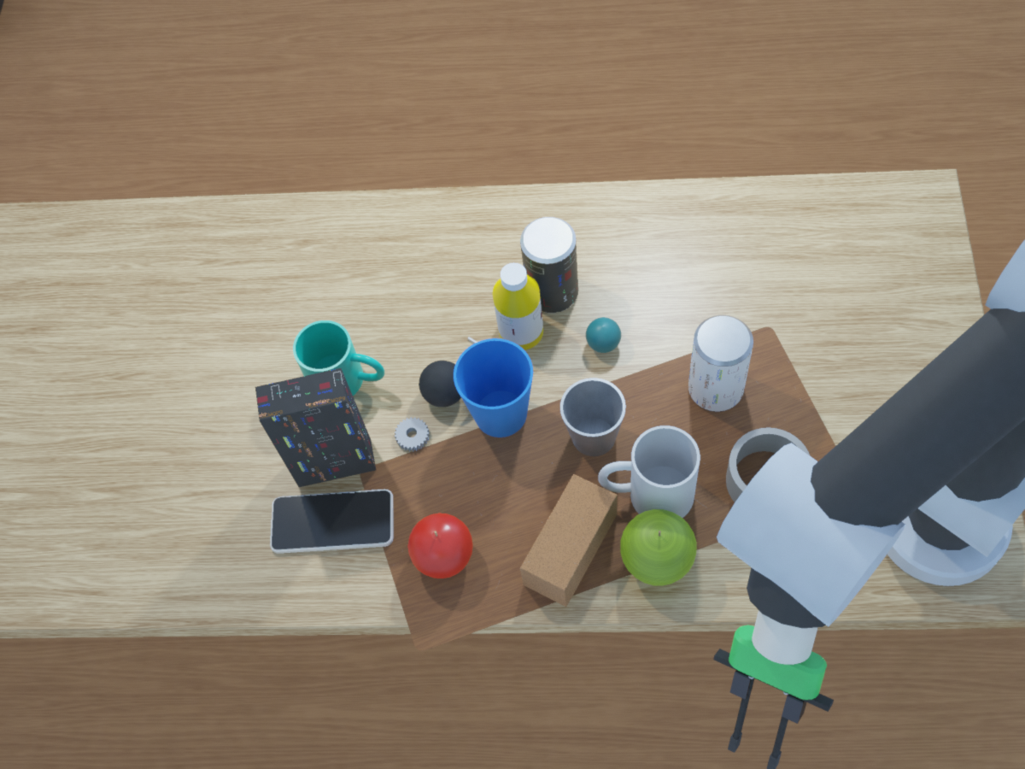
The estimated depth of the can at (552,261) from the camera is 1.44 m.
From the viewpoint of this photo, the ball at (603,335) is 1.48 m away.
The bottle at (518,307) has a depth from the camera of 1.44 m.
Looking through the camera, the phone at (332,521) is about 1.43 m away.
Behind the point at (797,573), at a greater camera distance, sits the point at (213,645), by 1.09 m.
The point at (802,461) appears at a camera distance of 1.04 m.
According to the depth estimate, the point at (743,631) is 1.13 m from the camera.
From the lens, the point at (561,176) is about 2.51 m away.
